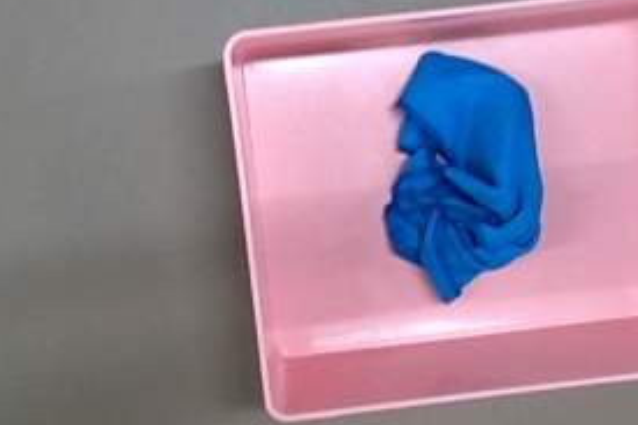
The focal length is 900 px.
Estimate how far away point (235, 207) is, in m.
0.642
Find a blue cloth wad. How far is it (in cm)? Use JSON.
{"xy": [460, 173], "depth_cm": 59.8}
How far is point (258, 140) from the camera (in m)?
0.633
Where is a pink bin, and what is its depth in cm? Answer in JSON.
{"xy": [504, 375], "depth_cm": 59.4}
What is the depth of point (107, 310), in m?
0.652
